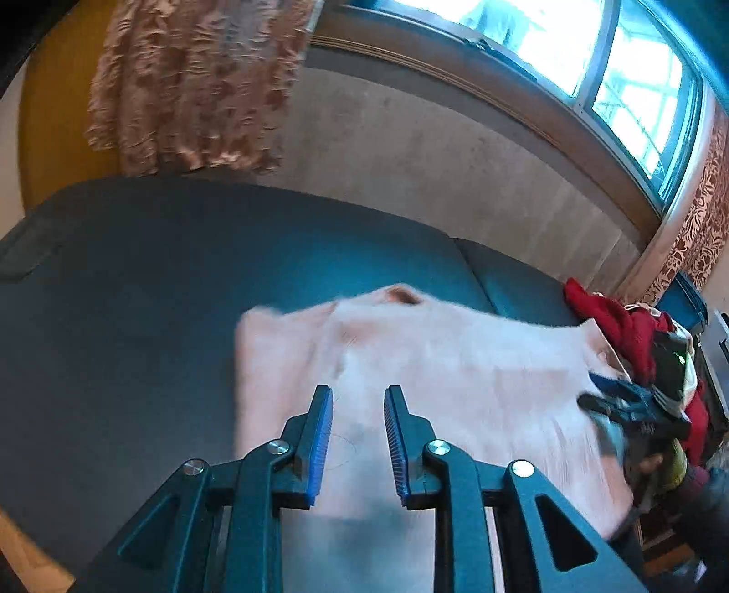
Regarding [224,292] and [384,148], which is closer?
[224,292]

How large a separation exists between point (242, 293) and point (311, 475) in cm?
20.3

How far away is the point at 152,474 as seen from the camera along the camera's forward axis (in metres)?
0.113

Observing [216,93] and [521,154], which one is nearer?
[216,93]

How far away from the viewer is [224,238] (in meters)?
0.282

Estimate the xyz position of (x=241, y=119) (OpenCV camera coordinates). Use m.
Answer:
(-0.231, -0.377, 0.408)

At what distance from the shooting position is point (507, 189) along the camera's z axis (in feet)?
2.062

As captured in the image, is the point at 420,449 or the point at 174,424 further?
the point at 174,424

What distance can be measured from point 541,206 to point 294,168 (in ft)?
2.256

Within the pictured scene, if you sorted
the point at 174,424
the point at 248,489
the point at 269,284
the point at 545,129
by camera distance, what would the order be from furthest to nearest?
the point at 545,129, the point at 269,284, the point at 174,424, the point at 248,489

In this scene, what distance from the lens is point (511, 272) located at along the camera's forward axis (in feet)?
1.341

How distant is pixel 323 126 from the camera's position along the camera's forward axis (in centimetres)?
53.7

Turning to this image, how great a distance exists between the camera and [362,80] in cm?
45.7

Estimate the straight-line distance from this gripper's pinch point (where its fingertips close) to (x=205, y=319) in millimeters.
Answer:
150

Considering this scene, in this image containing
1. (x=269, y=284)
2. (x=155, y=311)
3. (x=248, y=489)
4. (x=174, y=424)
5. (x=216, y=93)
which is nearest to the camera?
(x=248, y=489)

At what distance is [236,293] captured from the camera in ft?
0.763

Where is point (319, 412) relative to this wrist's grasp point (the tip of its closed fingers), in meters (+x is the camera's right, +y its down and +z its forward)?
(-0.014, -0.002, -0.039)

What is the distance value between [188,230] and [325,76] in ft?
1.546

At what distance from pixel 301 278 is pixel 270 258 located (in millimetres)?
44

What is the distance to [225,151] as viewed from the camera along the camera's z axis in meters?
0.448

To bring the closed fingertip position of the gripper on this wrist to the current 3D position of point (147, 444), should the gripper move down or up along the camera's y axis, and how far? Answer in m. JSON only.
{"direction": "down", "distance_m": 0.046}

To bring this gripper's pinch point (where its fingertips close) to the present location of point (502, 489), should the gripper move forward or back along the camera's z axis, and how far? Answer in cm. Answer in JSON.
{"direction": "back", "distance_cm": 7.4}

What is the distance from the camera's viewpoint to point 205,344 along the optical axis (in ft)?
0.620

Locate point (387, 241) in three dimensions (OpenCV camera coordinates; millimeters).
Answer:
(34, -95, 357)

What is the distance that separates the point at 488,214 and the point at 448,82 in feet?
1.229

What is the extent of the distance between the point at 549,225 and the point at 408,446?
35.01 inches

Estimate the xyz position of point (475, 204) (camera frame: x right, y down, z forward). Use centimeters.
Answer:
(30.6, -29.8, 67.0)
